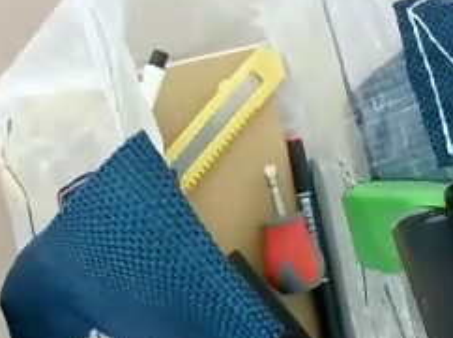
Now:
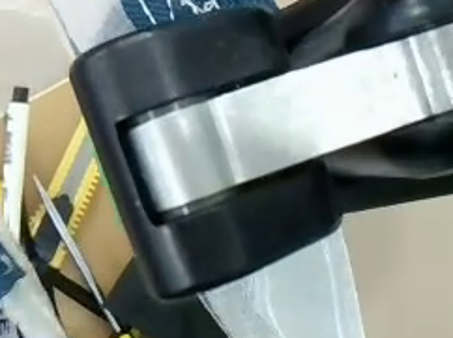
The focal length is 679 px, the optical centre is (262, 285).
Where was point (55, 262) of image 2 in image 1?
hidden
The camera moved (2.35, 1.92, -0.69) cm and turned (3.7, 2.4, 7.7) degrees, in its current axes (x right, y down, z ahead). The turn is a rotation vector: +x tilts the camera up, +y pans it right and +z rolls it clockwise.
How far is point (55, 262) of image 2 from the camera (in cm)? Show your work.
In image 1: hidden, so can't triangulate
Depth by eye ≈ 36.6 cm
